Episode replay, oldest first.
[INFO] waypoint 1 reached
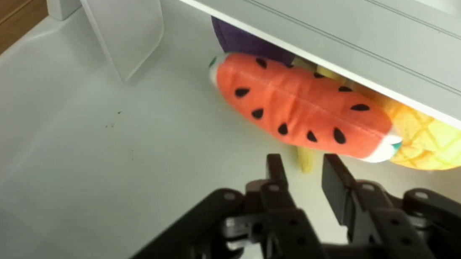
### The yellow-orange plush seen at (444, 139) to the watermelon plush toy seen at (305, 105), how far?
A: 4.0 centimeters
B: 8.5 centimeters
B: 8.5 centimeters

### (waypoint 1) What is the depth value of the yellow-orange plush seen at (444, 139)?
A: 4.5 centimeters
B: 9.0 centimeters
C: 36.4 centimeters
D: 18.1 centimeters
D: 18.1 centimeters

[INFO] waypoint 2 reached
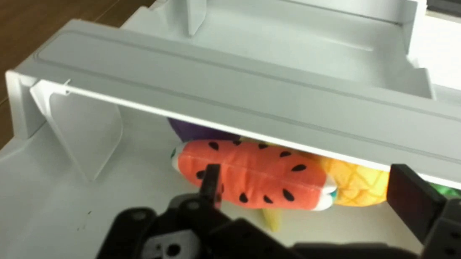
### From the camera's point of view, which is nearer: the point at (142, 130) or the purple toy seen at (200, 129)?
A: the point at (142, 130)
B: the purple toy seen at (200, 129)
B: the purple toy seen at (200, 129)

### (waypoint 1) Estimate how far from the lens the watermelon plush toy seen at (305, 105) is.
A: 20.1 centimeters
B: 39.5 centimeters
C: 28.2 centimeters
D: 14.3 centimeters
A: 20.1 centimeters

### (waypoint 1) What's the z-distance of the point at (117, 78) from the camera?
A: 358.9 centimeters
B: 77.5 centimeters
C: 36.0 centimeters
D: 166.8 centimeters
C: 36.0 centimeters

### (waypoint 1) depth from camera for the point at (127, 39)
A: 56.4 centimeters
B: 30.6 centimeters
B: 30.6 centimeters

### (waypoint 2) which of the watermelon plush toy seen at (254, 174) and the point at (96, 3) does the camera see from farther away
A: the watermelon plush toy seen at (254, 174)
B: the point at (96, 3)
B: the point at (96, 3)

